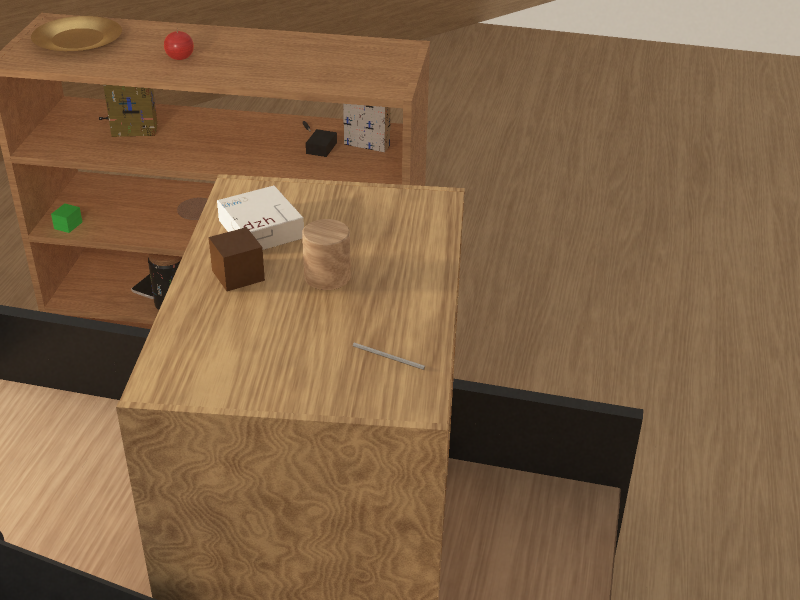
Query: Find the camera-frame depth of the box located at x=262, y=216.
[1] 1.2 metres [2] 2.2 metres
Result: [1]
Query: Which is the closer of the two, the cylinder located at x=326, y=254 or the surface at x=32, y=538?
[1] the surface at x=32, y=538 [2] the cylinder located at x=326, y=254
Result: [2]
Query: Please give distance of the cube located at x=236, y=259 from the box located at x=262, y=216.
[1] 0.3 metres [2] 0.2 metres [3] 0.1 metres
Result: [3]
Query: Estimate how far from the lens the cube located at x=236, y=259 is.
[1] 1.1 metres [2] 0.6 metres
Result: [1]
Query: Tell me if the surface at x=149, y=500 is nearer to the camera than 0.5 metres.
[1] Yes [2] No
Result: [2]
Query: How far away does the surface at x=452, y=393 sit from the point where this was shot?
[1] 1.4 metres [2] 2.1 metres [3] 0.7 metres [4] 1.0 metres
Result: [1]
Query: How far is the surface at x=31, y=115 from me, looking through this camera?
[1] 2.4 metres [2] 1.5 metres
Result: [1]
